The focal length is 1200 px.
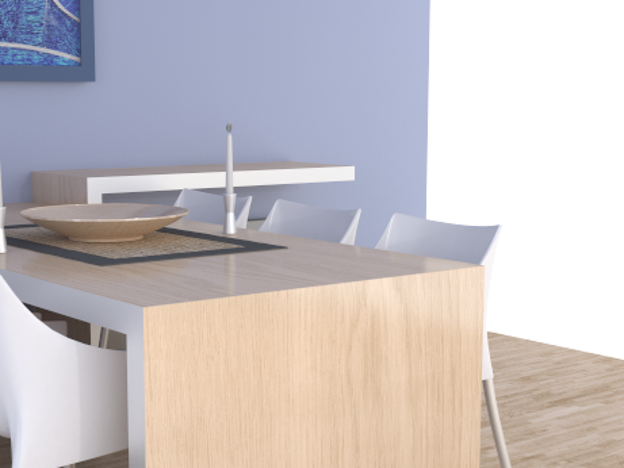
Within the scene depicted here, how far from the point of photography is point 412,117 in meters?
6.04

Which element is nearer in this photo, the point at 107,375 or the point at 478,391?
the point at 107,375

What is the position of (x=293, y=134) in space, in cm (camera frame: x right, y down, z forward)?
(-9, -46, 558)

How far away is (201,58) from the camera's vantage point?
523cm

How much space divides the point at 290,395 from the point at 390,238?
1054 mm

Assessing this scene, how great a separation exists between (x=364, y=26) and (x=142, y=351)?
362 cm

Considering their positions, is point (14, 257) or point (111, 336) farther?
point (111, 336)

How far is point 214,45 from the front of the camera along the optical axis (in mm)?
5267

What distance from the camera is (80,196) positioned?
4475 millimetres

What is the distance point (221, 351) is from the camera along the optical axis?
101 inches

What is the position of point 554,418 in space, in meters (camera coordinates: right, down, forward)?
(0.87, 0.66, 4.28)

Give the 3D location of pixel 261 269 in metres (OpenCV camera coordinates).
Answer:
(-0.12, 0.09, 2.96)

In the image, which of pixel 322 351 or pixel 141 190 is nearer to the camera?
pixel 322 351

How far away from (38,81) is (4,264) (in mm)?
1881

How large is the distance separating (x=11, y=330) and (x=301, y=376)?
25.9 inches

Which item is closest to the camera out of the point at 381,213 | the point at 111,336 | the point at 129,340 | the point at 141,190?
the point at 129,340

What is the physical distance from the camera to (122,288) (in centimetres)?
266

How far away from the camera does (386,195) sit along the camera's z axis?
5.99m

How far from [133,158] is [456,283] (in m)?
2.39

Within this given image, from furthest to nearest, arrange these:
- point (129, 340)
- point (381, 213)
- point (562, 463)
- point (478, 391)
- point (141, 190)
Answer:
1. point (381, 213)
2. point (141, 190)
3. point (562, 463)
4. point (478, 391)
5. point (129, 340)

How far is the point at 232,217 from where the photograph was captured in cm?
372

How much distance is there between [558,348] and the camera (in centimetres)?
549
